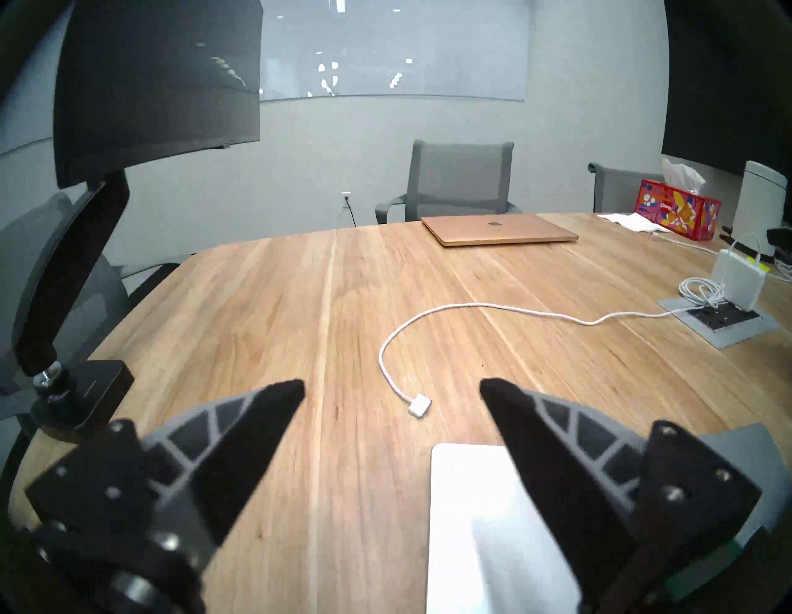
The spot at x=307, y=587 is 0 inches above the table.
